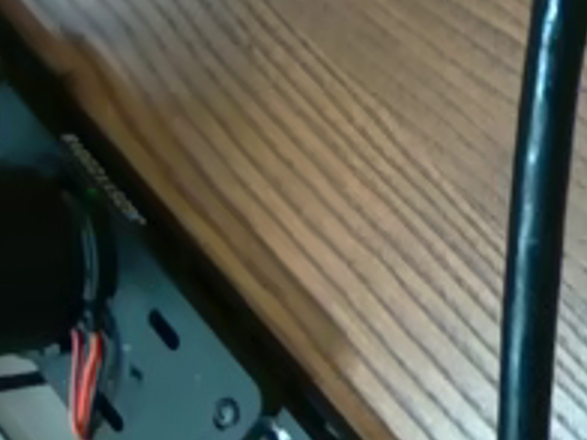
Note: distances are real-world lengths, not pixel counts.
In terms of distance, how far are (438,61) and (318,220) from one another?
2.63 inches

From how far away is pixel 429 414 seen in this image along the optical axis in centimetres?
30.0

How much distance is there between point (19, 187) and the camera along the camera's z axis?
12.92 inches

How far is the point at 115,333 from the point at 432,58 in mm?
140

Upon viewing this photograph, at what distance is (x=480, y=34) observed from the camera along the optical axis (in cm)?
28.2

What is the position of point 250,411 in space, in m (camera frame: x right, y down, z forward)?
(-0.012, 0.059, 0.310)

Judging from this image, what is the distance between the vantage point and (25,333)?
1.053 feet

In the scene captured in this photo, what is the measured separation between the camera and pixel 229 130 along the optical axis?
34.5cm

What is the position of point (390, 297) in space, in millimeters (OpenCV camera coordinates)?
(31, 24, 307)

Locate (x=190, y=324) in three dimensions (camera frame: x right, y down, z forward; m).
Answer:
(-0.030, 0.033, 0.325)

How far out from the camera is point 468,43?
284 mm

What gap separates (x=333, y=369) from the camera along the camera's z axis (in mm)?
324

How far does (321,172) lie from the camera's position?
0.321 meters

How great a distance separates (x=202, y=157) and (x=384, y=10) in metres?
0.089

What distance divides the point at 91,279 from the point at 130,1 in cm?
10.5

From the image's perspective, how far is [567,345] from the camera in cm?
26.9

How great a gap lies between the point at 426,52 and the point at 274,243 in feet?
0.280

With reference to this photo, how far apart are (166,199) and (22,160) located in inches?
1.93
